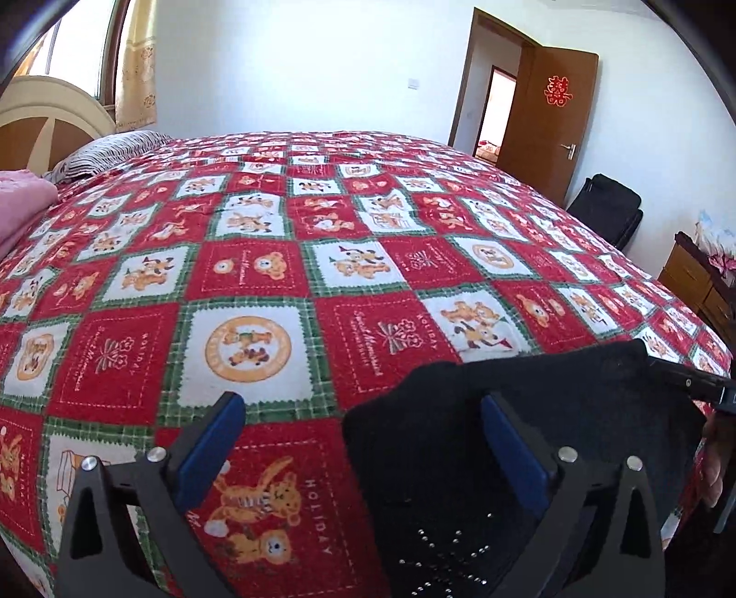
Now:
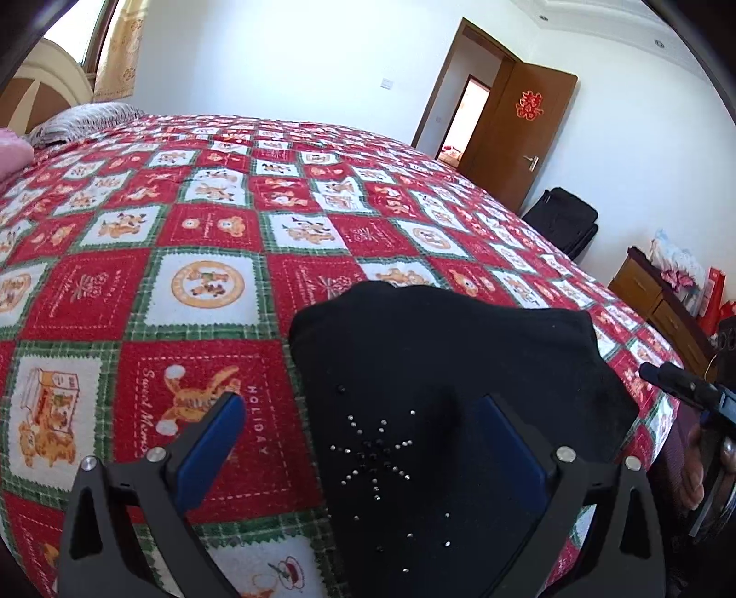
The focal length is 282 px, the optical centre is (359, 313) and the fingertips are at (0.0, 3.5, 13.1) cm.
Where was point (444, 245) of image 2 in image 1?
[507, 263]
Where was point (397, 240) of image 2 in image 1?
[458, 264]
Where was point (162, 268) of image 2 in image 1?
[193, 330]
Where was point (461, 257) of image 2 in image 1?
[526, 277]
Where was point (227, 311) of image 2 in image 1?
[274, 384]
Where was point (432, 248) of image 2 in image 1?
[496, 269]
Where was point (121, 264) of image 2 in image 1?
[148, 325]
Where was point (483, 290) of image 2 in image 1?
[554, 316]
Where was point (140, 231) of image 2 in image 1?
[168, 280]
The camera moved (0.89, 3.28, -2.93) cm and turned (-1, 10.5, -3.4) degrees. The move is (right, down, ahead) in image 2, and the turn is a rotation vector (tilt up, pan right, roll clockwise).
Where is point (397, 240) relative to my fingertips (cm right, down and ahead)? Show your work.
Match in image 1: (458, 264)
Lens distortion: small
Corrected for the turn = (458, 264) rotated by (1, -10.5, 3.4) degrees = (406, 265)
Disparity in y = 265 - 240 = 25 px
Pixels from centre = 265 - 313 = -48 px
Depth = (focal length · move down - pixels from centre · move ahead) / disparity = (282 · 3.28 - (-48) · (-2.93)) / 25 = (924.96 - 140.64) / 25 = 784.32 / 25 = 31.4 cm
Right of the camera ≈ 4.4 cm
Down from the camera ≈ -8.4 cm
Offset = (right, down, depth) - fingertips = (4.4, -8.4, 31.4) - (0.0, 3.5, 13.1) = (4.4, -11.9, 18.3) cm
Between the fingers? no
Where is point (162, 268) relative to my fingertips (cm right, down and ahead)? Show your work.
Match in image 1: (193, 330)
Lens distortion: too large to triangulate
Estimated depth ≈ 16.2 cm
Right of the camera ≈ -14.0 cm
Down from the camera ≈ -3.2 cm
Offset = (right, down, depth) - fingertips = (-14.0, -3.2, 16.2) - (0.0, 3.5, 13.1) = (-14.0, -6.7, 3.1) cm
Between the fingers? no
